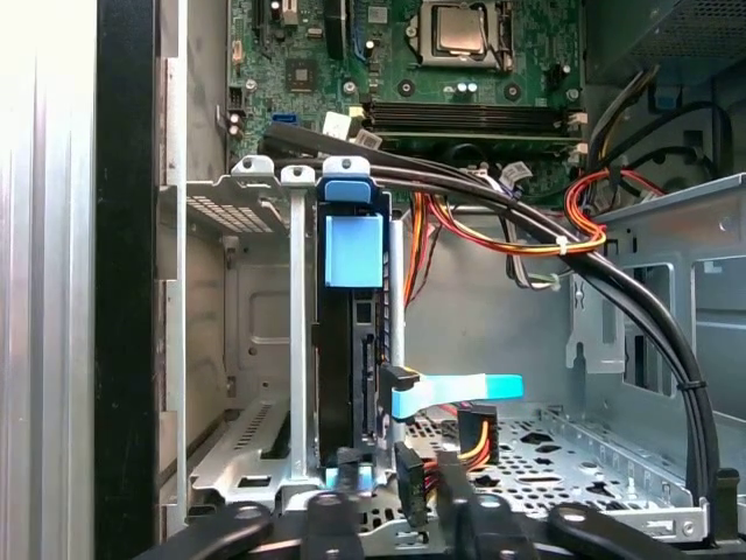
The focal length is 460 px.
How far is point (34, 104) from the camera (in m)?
0.316
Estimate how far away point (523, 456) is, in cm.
25.2
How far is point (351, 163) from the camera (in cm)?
17.0
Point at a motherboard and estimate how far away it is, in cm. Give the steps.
Location: (455, 82)
Opposite edges: (229, 98), (581, 98)
Size in pixels = 581 - 229 = 352 px
Actual size ≈ 24.1 cm
Distance = focal length × actual size / size in pixels = 460 × 24.1 / 352 = 31.5 cm
